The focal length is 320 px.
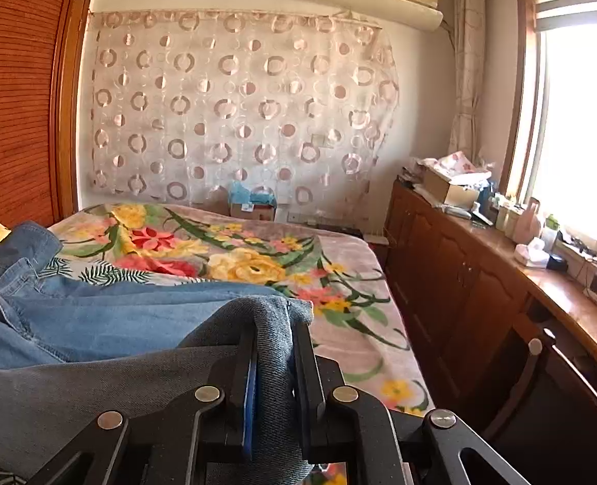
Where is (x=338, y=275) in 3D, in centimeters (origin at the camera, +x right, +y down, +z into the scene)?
(15.3, 12.7, 122.4)

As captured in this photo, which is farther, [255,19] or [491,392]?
[255,19]

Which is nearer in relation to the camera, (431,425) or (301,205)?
(431,425)

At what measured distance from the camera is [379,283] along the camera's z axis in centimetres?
121.5

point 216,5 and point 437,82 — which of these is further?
point 437,82

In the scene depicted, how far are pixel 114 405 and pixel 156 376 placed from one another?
0.026m

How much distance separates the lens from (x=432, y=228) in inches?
64.27

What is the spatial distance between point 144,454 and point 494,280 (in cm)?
132.6

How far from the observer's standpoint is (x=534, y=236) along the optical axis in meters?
1.123

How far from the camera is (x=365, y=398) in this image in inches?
2.97

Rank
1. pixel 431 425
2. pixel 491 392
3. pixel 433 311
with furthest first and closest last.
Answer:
pixel 433 311 → pixel 491 392 → pixel 431 425

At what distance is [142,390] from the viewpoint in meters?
0.115

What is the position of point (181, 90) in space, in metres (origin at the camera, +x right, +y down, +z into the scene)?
(-0.770, -1.029, 1.883)

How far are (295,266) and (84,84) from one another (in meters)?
2.083

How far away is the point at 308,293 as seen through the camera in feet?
3.573

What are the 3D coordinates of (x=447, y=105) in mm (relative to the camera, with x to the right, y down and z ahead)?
(1098, -999, 2008)

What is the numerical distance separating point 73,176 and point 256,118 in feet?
4.890

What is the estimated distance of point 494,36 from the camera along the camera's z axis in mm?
1435

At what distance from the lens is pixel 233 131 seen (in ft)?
6.636

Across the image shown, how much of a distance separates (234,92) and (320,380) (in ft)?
7.042

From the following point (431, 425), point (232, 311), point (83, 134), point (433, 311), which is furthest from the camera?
point (83, 134)

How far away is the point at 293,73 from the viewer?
6.225 ft

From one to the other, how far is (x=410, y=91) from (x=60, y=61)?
211.3 cm
